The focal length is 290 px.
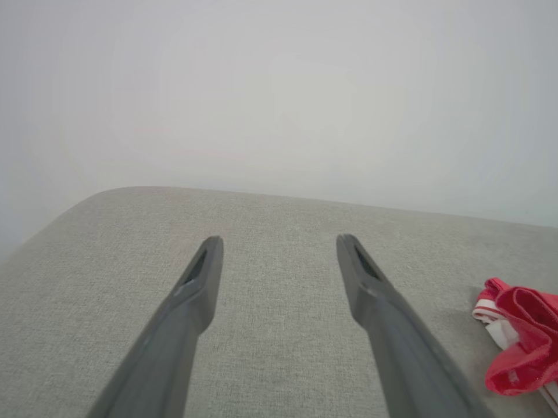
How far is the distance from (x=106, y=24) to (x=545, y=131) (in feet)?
2.931

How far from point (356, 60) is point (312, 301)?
17.74 inches

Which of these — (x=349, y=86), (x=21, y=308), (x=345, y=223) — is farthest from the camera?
(x=349, y=86)

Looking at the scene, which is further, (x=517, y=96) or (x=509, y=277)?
(x=517, y=96)

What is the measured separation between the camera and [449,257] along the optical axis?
0.320 metres

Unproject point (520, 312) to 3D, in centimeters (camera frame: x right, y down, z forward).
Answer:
(18.4, 7.9, 21.0)

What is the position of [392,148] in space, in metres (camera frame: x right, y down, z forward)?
(0.242, -0.129, 0.600)

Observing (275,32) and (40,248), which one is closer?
(40,248)

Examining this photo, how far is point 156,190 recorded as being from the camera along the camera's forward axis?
0.473m

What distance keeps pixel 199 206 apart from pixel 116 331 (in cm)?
20.8

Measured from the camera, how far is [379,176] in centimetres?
63.0

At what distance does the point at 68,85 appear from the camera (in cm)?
52.5

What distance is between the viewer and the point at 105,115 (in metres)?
0.558

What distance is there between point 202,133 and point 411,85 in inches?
16.60

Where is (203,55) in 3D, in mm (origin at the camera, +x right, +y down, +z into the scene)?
(-137, -281, 509)

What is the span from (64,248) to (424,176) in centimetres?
66.2

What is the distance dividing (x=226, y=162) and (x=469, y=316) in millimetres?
498

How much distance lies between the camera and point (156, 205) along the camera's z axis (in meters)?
0.425

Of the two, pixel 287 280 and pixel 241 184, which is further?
pixel 241 184

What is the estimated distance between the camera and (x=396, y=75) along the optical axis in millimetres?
526

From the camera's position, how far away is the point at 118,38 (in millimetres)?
487

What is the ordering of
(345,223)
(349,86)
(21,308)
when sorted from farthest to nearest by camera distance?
(349,86) > (345,223) > (21,308)

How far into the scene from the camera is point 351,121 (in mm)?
570
